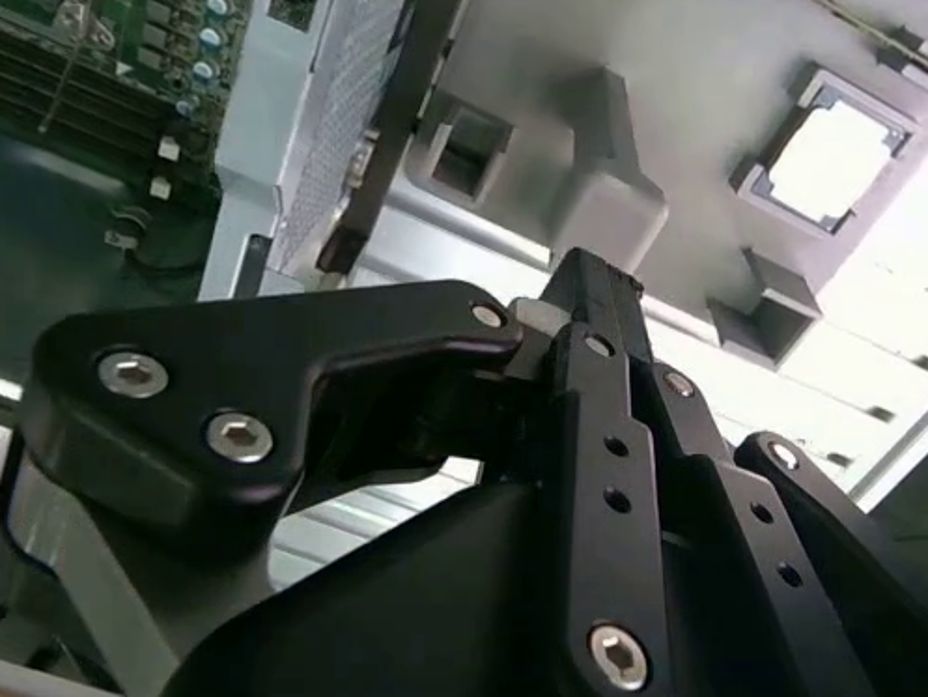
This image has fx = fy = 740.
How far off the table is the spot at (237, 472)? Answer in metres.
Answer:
0.289 m
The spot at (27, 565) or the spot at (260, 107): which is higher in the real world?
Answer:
the spot at (27, 565)
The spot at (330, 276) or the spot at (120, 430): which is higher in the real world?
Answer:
the spot at (120, 430)
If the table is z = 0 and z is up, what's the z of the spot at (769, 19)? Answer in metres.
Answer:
0.000 m
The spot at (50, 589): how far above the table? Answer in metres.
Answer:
0.290 m
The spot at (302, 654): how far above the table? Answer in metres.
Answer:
0.304 m
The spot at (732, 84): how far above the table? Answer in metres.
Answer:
0.000 m
